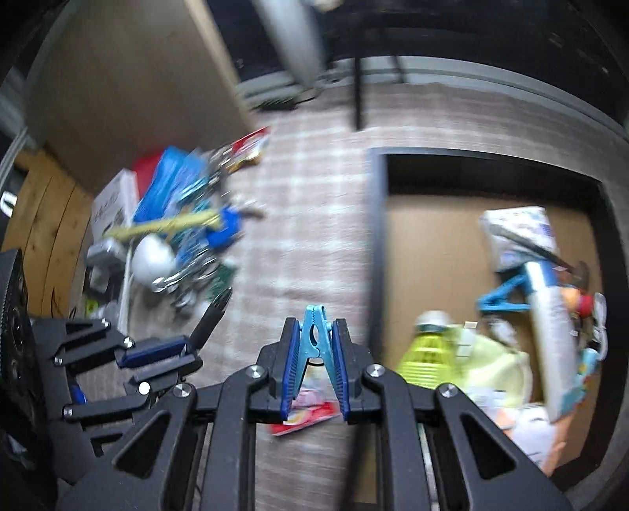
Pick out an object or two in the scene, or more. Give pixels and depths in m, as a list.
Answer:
- black container (377, 236): 0.177 m
- blue clothespin (315, 334): 0.120 m

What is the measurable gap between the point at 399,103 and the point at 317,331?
0.337 m

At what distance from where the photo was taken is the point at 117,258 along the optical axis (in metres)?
0.298

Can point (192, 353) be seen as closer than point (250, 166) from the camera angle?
Yes

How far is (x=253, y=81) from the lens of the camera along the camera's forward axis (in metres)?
0.350

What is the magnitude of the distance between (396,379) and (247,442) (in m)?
0.053

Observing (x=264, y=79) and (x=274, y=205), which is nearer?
(x=274, y=205)

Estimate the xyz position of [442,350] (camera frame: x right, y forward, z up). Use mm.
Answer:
(101, 166, -68)

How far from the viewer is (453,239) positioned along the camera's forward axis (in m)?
0.205

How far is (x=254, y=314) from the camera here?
0.241m

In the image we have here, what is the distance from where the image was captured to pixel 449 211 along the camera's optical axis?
0.699 ft

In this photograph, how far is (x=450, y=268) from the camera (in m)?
0.199

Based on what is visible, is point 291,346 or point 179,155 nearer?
point 291,346

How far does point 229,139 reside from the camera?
0.327m

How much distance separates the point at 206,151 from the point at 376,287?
0.352 meters

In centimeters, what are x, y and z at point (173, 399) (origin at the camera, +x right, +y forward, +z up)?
(-4.6, 6.0, -4.4)

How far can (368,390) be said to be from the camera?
0.075 m

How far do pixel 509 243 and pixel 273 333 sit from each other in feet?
0.780
